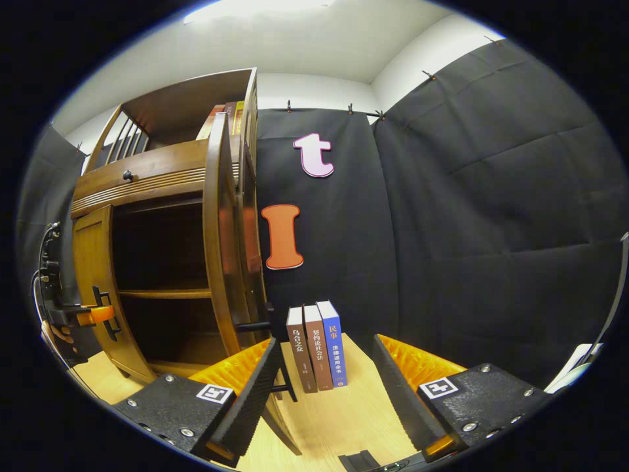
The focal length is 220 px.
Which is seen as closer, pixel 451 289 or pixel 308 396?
pixel 308 396

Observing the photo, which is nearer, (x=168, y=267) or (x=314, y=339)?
(x=314, y=339)

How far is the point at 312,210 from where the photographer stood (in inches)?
39.93

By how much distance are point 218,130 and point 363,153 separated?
1.109 meters

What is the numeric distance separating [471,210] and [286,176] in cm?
86.0

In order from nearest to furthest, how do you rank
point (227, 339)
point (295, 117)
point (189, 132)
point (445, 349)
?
point (227, 339)
point (445, 349)
point (189, 132)
point (295, 117)

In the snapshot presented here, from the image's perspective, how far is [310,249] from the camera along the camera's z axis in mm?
989

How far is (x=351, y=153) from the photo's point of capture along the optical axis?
42.82 inches

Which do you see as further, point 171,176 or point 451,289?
point 451,289

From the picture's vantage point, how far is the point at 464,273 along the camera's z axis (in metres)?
0.634

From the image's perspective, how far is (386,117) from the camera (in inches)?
42.43

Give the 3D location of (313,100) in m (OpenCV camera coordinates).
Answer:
(-0.015, -1.443, 1.589)

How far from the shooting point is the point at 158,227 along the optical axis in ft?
2.457

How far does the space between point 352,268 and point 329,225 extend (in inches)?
10.34

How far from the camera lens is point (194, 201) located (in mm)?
419

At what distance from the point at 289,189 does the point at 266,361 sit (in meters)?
0.976

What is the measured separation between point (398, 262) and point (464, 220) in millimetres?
435

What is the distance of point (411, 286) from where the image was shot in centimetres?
89.9

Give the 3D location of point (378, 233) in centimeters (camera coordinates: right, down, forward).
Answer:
(32.1, -1.8, 102.1)

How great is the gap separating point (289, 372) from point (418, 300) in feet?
2.149

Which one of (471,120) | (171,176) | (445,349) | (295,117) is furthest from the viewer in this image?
(295,117)

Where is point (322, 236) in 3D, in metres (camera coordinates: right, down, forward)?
(0.039, 0.002, 1.003)

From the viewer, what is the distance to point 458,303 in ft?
2.081
